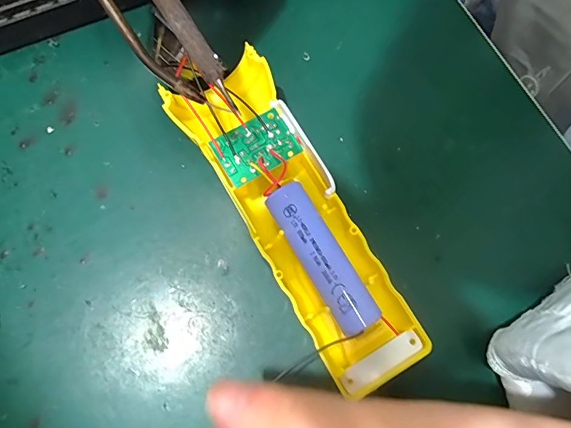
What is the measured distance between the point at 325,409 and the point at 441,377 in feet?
0.271

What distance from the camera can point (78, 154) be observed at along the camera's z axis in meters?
0.204

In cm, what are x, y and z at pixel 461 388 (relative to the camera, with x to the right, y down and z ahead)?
(7.7, 7.7, 17.3)

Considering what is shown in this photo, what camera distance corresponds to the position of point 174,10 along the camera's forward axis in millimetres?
136

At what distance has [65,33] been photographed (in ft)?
0.740

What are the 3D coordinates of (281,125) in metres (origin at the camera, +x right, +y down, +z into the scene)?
(-0.002, -0.040, 0.179)

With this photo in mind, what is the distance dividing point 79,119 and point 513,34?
10.27 inches

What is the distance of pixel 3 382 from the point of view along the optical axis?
17.3 centimetres

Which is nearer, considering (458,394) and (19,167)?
(458,394)

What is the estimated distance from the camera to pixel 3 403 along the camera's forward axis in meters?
0.171

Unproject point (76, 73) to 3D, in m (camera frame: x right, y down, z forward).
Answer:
(-0.115, -0.077, 0.217)

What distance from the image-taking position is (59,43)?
0.738 feet

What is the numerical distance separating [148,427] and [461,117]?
0.214m

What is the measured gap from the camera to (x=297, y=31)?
22.8cm

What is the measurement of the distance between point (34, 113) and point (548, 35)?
29.2 cm

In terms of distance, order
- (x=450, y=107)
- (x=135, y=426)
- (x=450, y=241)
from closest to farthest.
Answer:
(x=135, y=426) < (x=450, y=241) < (x=450, y=107)

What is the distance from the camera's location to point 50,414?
6.69 inches

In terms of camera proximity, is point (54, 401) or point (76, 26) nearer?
point (54, 401)

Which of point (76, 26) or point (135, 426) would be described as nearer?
point (135, 426)

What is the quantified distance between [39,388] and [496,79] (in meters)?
0.273

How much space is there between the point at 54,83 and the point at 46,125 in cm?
2.5

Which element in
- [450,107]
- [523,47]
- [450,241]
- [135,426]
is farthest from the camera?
[523,47]

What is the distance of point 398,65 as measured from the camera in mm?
221
